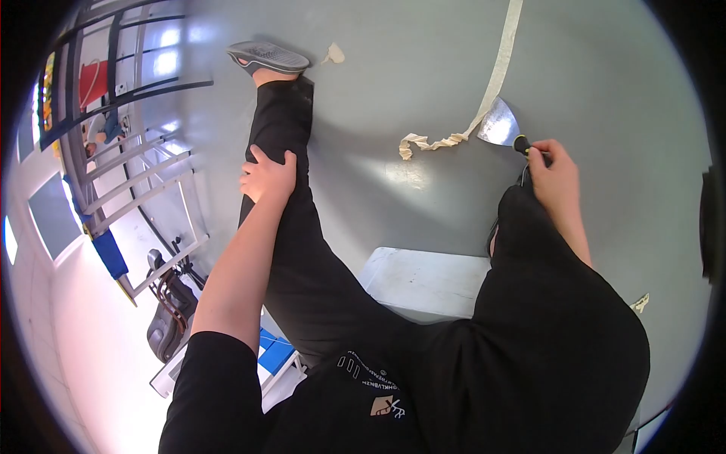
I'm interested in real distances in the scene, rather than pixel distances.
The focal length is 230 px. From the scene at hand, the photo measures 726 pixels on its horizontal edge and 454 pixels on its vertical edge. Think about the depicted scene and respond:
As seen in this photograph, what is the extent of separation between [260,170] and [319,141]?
0.636 ft

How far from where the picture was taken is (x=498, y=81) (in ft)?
1.06

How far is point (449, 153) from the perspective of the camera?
0.45 m

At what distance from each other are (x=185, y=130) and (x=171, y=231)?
166.3 cm

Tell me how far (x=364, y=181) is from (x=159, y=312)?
2.39 meters

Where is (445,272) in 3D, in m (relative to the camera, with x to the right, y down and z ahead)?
(0.193, 0.113, 0.517)

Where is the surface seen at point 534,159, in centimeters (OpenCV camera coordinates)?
(25.9, -9.8, 27.1)

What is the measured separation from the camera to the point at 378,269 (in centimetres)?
57.1

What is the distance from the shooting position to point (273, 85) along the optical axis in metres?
0.46

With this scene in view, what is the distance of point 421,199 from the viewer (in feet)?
1.74

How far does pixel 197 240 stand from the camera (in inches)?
47.10

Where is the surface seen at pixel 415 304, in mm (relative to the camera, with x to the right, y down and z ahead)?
(106, 165, 451)

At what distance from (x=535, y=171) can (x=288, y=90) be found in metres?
0.54

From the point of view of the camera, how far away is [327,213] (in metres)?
0.69

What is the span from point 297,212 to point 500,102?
461mm

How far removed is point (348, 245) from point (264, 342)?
4.704 ft

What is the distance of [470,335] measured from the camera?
36.4 centimetres

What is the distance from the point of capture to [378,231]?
635 millimetres

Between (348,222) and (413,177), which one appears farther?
(348,222)
